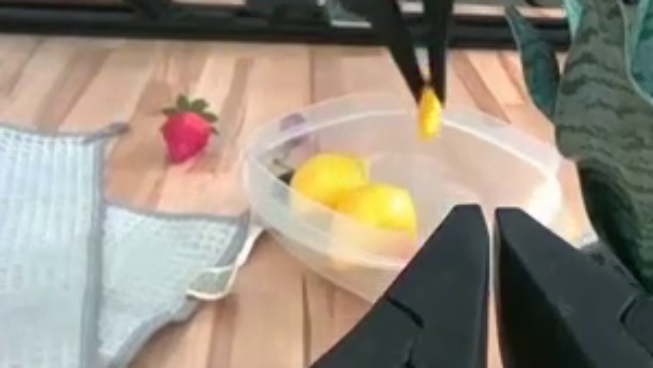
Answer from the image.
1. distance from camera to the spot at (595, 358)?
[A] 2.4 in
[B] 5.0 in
A
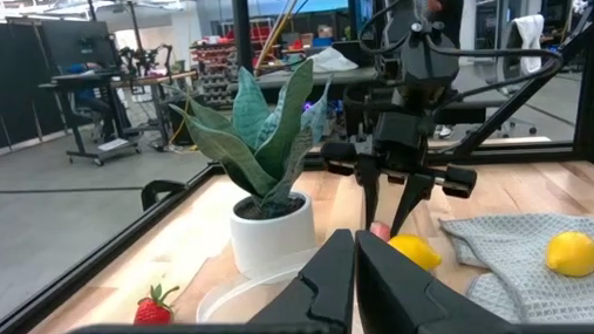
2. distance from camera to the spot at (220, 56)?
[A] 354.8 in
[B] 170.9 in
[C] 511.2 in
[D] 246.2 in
B
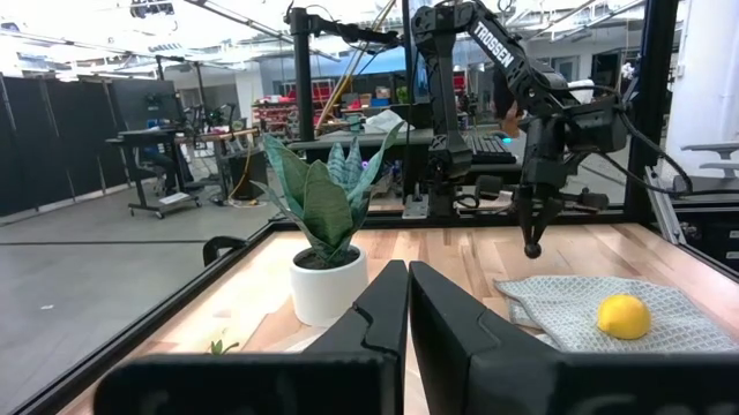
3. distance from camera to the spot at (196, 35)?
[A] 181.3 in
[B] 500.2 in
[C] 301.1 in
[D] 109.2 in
A
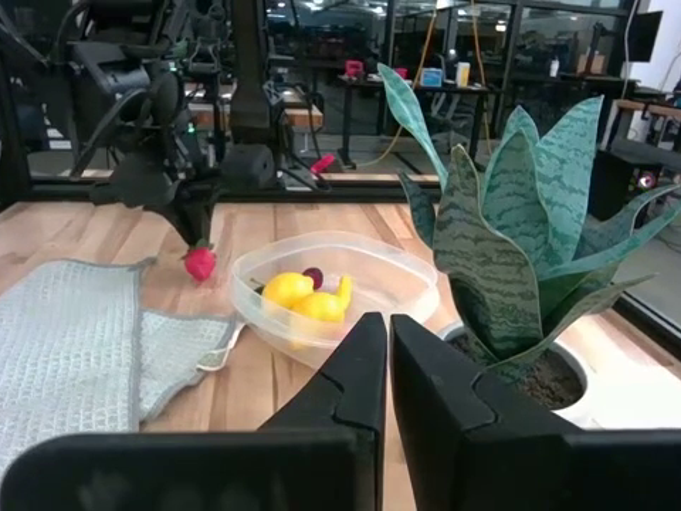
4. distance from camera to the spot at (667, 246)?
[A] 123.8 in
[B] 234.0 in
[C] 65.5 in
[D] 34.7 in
A
